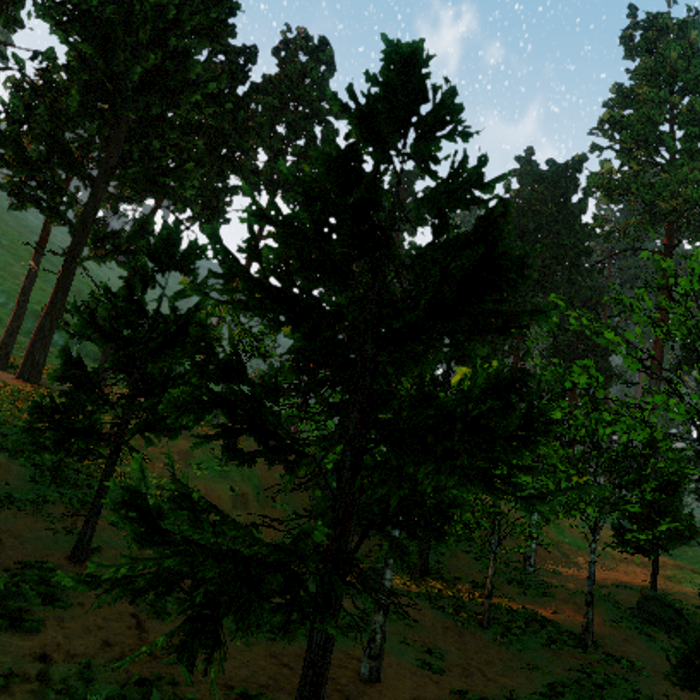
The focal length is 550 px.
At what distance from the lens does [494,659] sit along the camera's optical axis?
16772 mm

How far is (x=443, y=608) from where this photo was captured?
20.1 meters

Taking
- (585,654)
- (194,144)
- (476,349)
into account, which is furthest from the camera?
(194,144)

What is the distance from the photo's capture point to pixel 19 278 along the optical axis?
175ft

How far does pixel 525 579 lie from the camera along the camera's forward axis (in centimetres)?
2634

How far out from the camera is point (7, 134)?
26150mm

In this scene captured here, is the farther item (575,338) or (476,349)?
(575,338)

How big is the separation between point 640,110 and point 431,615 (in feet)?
169

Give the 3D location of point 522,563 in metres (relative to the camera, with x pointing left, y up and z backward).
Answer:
(-10.33, -12.09, -33.23)

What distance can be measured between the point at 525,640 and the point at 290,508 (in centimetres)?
1163

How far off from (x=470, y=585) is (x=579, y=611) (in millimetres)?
4594

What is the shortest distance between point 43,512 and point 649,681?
17.9 m

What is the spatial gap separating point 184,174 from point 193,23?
811 cm

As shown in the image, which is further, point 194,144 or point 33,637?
point 194,144

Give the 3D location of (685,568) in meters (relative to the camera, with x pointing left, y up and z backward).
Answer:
(-23.37, -14.72, -38.09)

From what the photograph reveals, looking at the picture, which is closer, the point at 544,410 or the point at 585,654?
the point at 544,410

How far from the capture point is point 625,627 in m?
21.4

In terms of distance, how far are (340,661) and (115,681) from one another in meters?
5.41

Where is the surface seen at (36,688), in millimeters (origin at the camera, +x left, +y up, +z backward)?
(4215, -4532, -8881)

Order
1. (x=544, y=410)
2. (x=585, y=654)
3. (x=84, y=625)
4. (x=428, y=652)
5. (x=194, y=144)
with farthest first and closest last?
(x=194, y=144) → (x=585, y=654) → (x=428, y=652) → (x=84, y=625) → (x=544, y=410)

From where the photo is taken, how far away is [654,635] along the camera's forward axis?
20.8 meters

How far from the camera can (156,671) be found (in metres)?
9.62

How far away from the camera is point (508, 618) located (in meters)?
20.5
